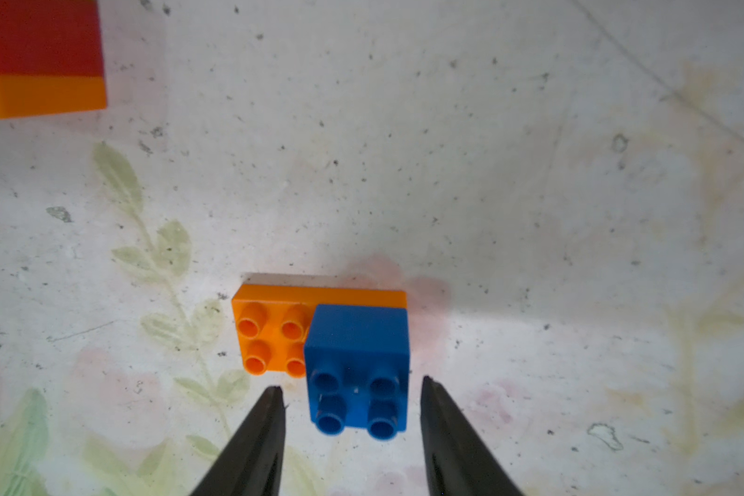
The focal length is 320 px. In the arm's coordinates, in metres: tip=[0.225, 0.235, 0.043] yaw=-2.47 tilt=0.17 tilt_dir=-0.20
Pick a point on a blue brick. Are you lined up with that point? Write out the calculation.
Blue brick: pixel (357, 337)
Going straight down, the gripper lands at: (351, 402)
Gap right in the picture: about 0.001 m
Gap up in the picture: about 0.017 m
Picture right, in the arm's axes = (cos(yaw), sin(yaw)) = (cos(-2.47), sin(-2.47)) = (-0.783, -0.622)
Picture up, in the arm's axes = (-sin(yaw), cos(yaw)) = (0.622, -0.783)
Move = gap right * picture right + gap up * picture up = 0.001 * (-0.783, -0.622) + 0.017 * (0.622, -0.783) = (0.010, -0.014) m
New position = tip + move = (0.225, 0.235) + (0.010, -0.014) = (0.235, 0.221) m
Distance to move = sqrt(0.010^2 + (-0.014)^2) = 0.017 m
Lined up (within 0.02 m)? 0.017 < 0.02, so yes
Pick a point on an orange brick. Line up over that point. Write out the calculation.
Orange brick: pixel (269, 332)
Going straight down, the gripper lands at: (351, 402)
Gap right in the picture: about -0.033 m
Gap up in the picture: about 0.006 m
Picture right, in the arm's axes = (cos(yaw), sin(yaw)) = (cos(-2.47), sin(-2.47)) = (-0.783, -0.622)
Picture up, in the arm's axes = (-sin(yaw), cos(yaw)) = (0.622, -0.783)
Move = gap right * picture right + gap up * picture up = -0.033 * (-0.783, -0.622) + 0.006 * (0.622, -0.783) = (0.030, 0.016) m
New position = tip + move = (0.225, 0.235) + (0.030, 0.016) = (0.255, 0.251) m
Distance to move = sqrt(0.030^2 + 0.016^2) = 0.034 m
Lined up before the move (within 0.02 m)? 0.034 >= 0.02, so no
